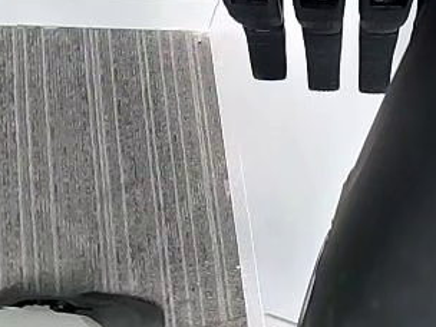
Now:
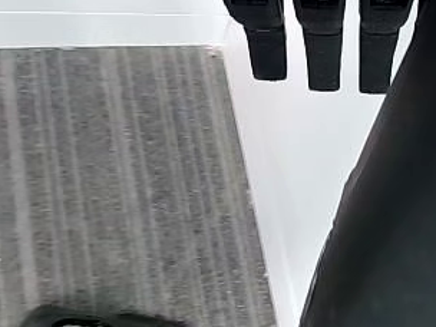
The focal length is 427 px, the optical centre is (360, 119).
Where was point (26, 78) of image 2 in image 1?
[6, 55]
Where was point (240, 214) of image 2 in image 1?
[215, 204]
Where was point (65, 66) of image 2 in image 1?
[46, 45]
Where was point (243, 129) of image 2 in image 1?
[223, 119]
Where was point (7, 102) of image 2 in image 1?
out of view
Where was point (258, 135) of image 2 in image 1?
[235, 125]
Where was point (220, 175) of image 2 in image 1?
[197, 164]
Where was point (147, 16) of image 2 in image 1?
out of view
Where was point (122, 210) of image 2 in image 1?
[94, 194]
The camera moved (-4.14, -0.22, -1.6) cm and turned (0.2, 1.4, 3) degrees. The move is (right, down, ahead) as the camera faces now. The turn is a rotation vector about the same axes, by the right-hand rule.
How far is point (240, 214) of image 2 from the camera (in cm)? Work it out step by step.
Match in image 1: (215, 204)
Lens distortion: small
Without the rotation = (215, 204) rotated by (-0.2, -1.4, -3) degrees = (208, 214)
Parallax in x = 208 - 240 = -32 px
Pixels from centre = 208 - 360 = -152 px
Depth = (focal length · move right - pixels from centre · move ahead) / parallax = (427 · (-4.14) - (-152) · (-1.6)) / (-32) = (-1767.78 - 243.2) / (-32) = -2010.98 / (-32) = 62.8 cm
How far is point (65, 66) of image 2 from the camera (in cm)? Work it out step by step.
Match in image 1: (46, 45)
Lens distortion: small
Without the rotation = (46, 45) rotated by (-0.2, -1.4, -3) degrees = (26, 62)
Parallax in x = 26 - 65 = -39 px
Pixels from centre = 26 - 360 = -334 px
Depth = (focal length · move right - pixels from centre · move ahead) / parallax = (427 · (-4.14) - (-334) · (-1.6)) / (-39) = (-1767.78 - 534.4) / (-39) = -2302.18 / (-39) = 59.0 cm
